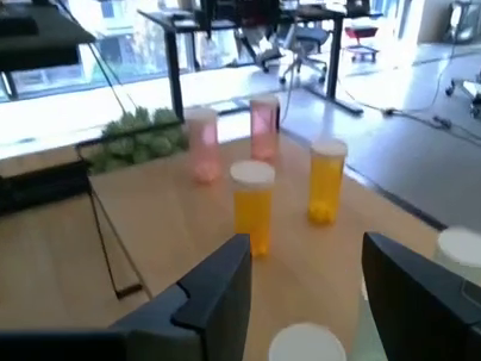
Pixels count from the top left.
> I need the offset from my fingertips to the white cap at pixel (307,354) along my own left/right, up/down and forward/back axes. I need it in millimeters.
0 mm to the left, 42 mm down, 3 mm forward
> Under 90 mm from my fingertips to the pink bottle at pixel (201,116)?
no
